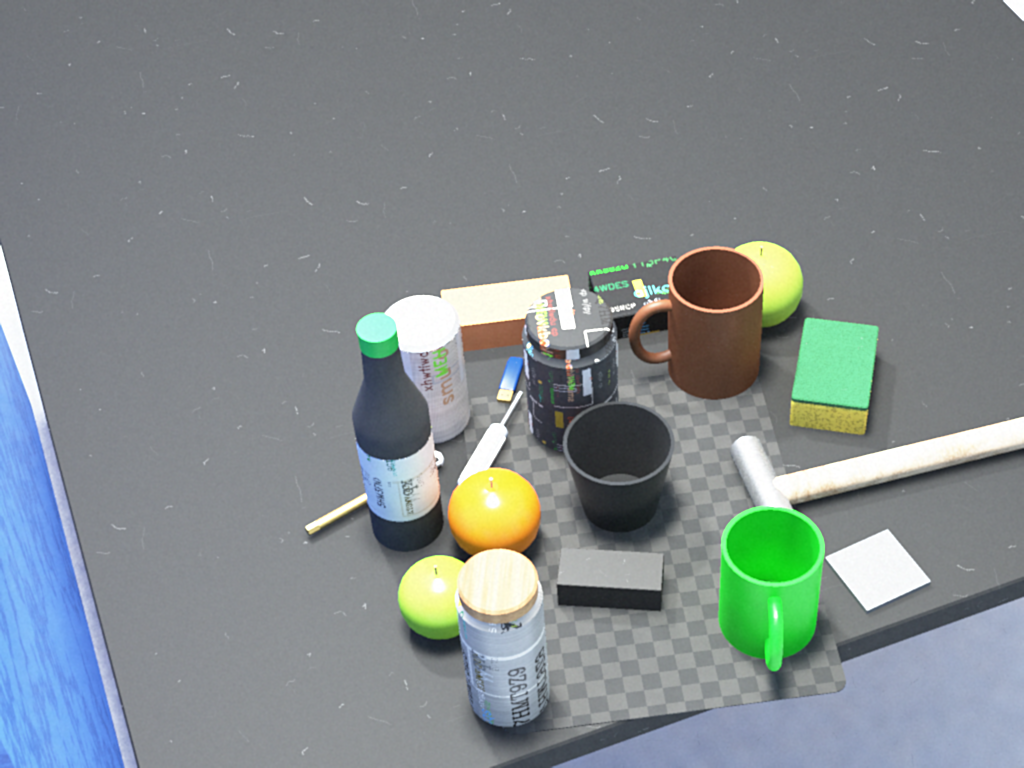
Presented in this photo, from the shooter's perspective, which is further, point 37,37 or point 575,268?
point 37,37

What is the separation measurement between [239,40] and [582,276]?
544 mm

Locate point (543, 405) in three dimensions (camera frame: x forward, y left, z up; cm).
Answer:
(149.3, -2.6, -1.8)

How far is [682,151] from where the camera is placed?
70.82 inches

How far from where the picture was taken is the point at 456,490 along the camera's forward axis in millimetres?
1437

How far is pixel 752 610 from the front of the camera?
1.337m

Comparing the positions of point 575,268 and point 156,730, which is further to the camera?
point 575,268

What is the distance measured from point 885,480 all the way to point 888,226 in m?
0.327

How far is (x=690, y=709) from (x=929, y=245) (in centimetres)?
56.5

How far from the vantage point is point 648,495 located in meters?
1.432

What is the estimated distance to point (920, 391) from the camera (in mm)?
1559

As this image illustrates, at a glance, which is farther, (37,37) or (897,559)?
(37,37)

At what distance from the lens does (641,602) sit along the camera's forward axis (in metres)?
1.407

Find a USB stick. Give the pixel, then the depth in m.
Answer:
(510, 380), 1.584 m

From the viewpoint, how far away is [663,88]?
1871 millimetres

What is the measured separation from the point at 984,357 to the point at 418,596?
1.851 feet

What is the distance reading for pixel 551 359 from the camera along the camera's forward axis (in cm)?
145.1

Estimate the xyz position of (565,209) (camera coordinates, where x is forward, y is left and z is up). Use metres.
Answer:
(1.749, -0.052, 0.171)

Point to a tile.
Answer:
(877, 571)
